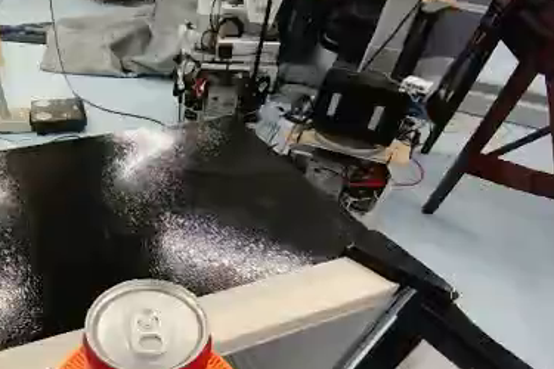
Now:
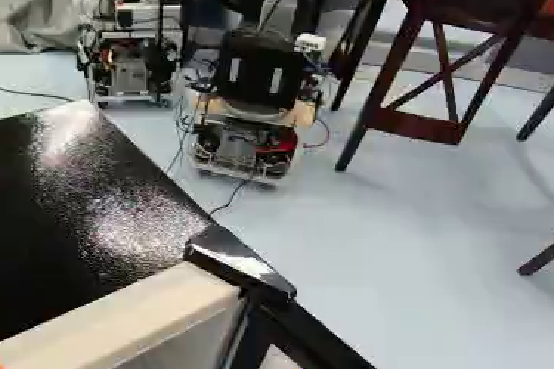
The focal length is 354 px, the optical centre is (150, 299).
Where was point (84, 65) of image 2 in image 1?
[180, 91]
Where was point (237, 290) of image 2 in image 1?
[395, 286]
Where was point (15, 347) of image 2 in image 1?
[206, 304]
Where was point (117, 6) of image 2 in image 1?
[219, 40]
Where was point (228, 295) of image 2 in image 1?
[384, 291]
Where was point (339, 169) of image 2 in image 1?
[426, 211]
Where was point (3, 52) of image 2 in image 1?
[102, 75]
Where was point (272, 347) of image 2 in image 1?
[423, 343]
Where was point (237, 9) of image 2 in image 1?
[334, 49]
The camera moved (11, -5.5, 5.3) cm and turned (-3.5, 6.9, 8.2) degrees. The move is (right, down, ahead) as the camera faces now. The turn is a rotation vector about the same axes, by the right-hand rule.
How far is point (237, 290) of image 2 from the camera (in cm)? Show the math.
Match in image 1: (395, 286)
Lens distortion: small
With the camera's turn undone = (395, 286) rotated by (3.5, -6.9, -8.2) degrees = (333, 236)
Shift in x = 333 - 237 = 96 px
Pixels from centre = 333 - 150 = 183 px
Depth = (focal length * move right - pixels from centre * move ahead) / shift = (354 * 11 - 183 * 5.3) / 96 = (3894 - 969.9) / 96 = 2924.1 / 96 = 30.5 cm
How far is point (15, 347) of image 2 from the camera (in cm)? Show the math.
Match in image 1: (206, 304)
Lens distortion: small
With the camera's turn undone = (206, 304) rotated by (3.5, -6.9, -8.2) degrees = (162, 278)
Shift in x = 162 - 15 = 147 px
Pixels from centre = 162 - 150 = 12 px
Depth = (focal length * move right - pixels from centre * move ahead) / shift = (354 * 11 - 12 * 5.3) / 147 = (3894 - 63.6) / 147 = 3830.4 / 147 = 26.1 cm
